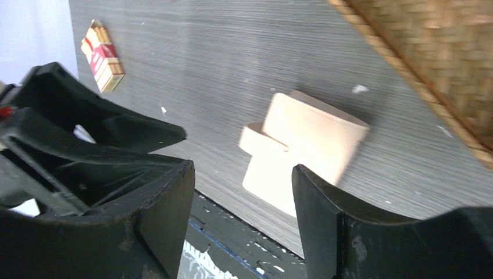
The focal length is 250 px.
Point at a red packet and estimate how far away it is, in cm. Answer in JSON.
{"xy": [103, 55], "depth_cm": 41.5}
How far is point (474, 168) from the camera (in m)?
0.169
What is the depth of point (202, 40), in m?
0.297
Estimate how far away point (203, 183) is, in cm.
36.2
